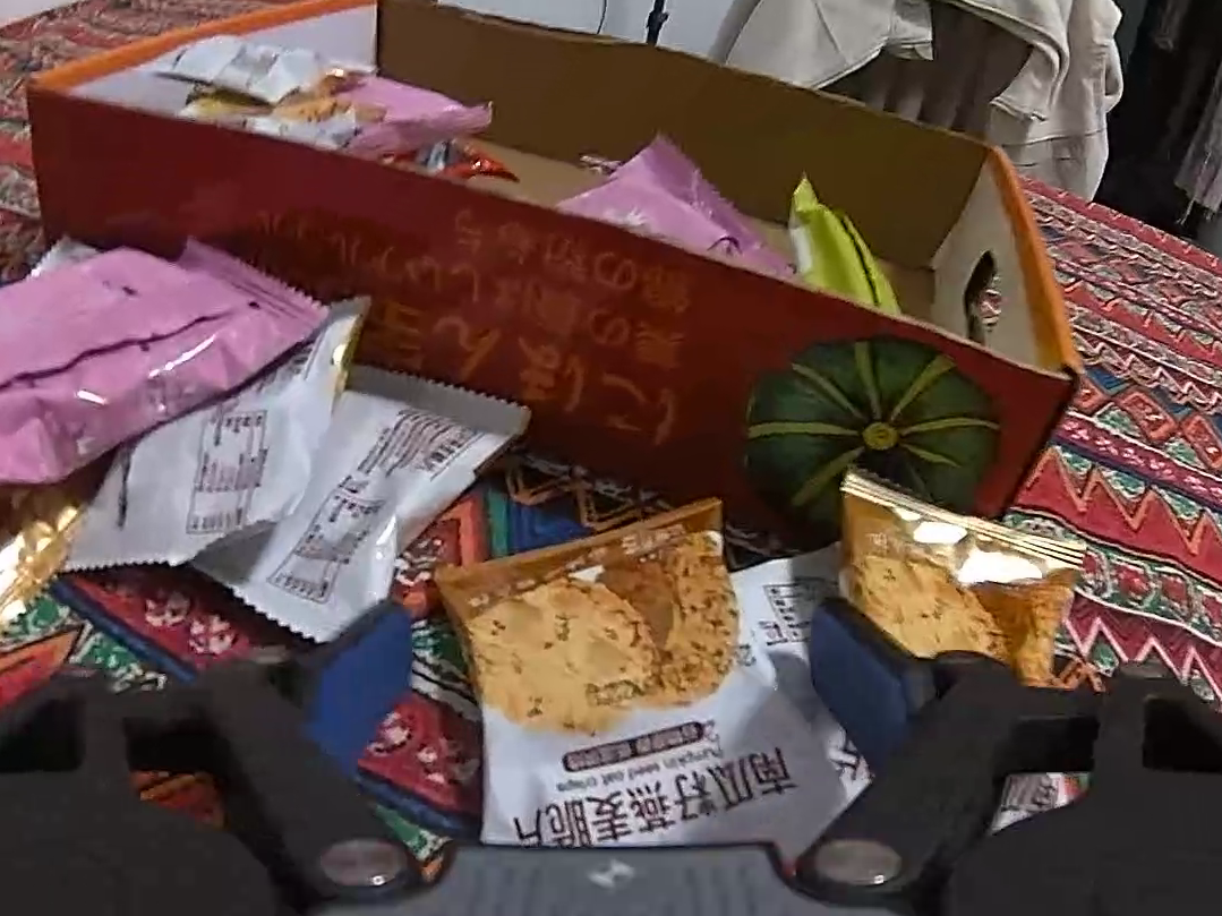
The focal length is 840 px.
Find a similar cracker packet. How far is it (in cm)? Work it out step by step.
Position in the image: (633, 720)
Opposite edges: (484, 748), (774, 674)
Size in the image = sqrt((774 - 484)^2 + (748 - 674)^2) = 299 px
Physical size: about 5.3 cm
Distance from the camera = focal length * physical size / size in the image = 840 * 5.3 / 299 = 14.9 cm
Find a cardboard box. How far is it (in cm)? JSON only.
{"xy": [665, 368], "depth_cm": 19.3}
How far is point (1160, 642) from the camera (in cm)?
19.8
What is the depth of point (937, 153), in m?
0.35
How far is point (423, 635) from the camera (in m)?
0.17
